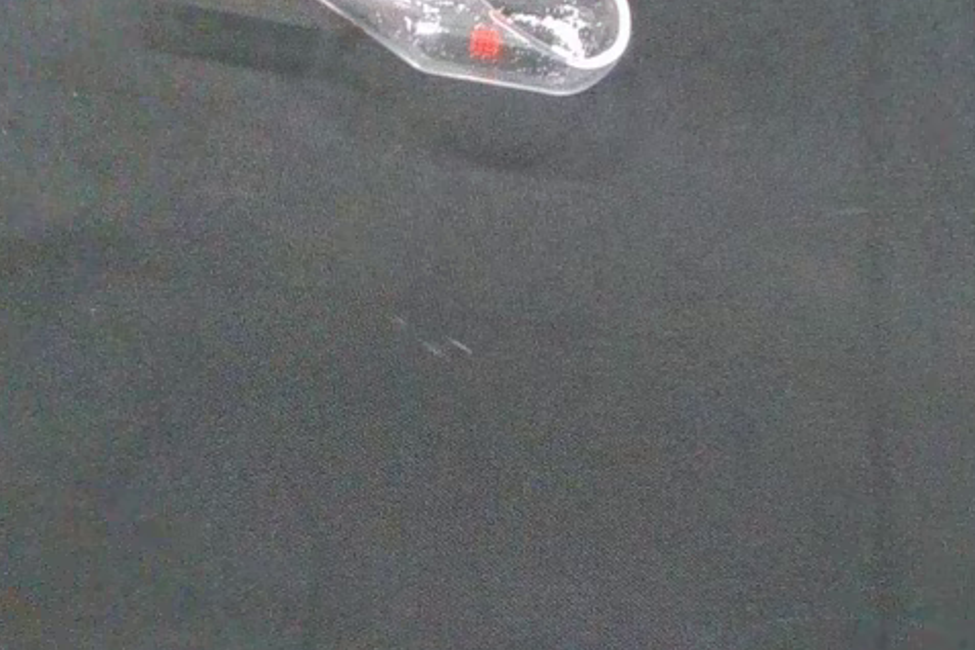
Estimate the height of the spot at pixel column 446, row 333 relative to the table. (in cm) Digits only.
0.0
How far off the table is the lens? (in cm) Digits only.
25.8
